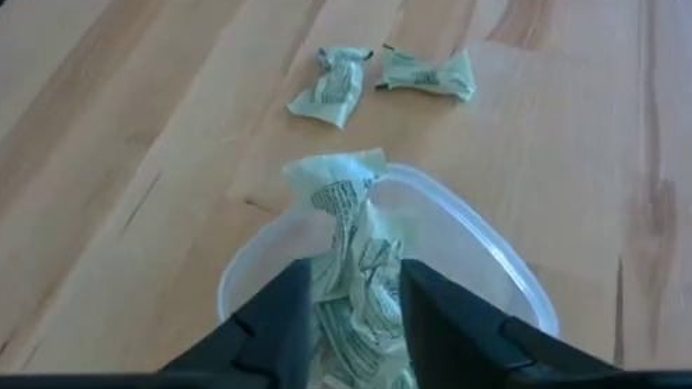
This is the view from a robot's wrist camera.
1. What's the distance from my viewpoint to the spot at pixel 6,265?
about 0.188 m
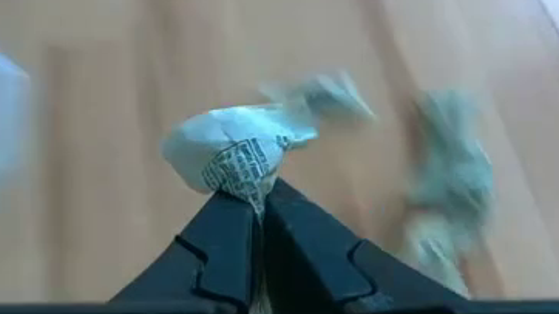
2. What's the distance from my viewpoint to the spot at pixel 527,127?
about 0.263 m
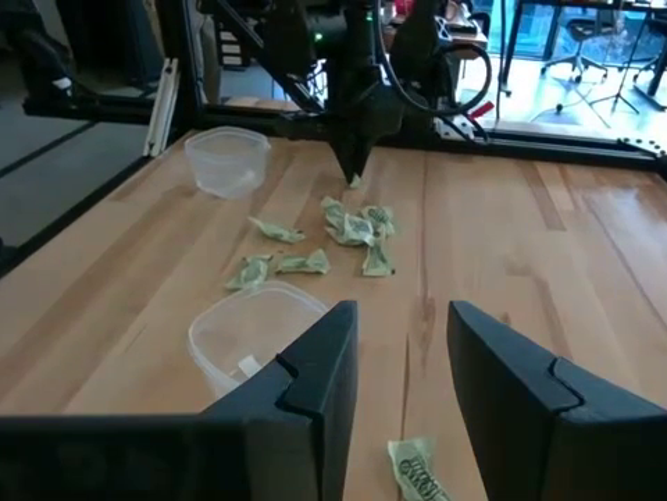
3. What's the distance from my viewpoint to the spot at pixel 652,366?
about 0.330 m
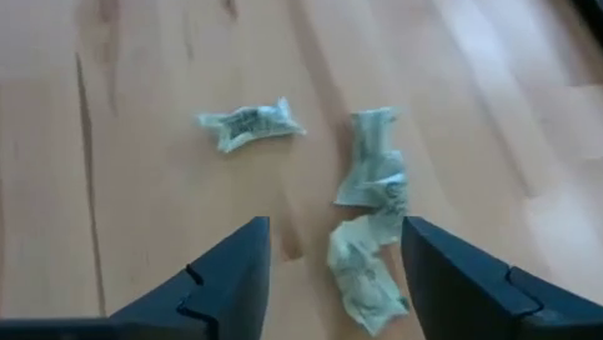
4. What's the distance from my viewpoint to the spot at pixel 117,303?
about 0.164 m
